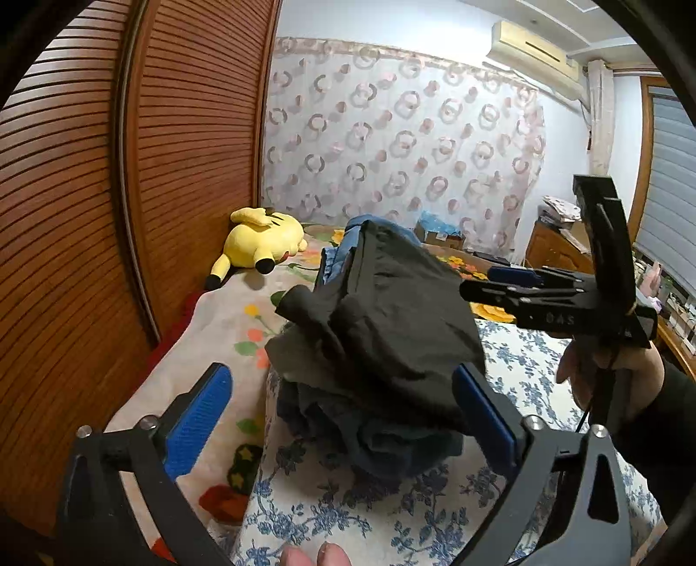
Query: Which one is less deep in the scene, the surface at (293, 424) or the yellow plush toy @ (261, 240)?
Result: surface at (293, 424)
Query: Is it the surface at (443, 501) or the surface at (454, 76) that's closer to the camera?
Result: surface at (443, 501)
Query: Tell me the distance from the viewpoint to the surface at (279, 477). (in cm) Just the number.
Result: 17.5
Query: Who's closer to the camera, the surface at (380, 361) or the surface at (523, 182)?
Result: surface at (380, 361)
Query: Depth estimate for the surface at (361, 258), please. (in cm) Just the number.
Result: 24.7
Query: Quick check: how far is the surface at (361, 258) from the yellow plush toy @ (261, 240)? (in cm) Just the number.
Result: 65.4
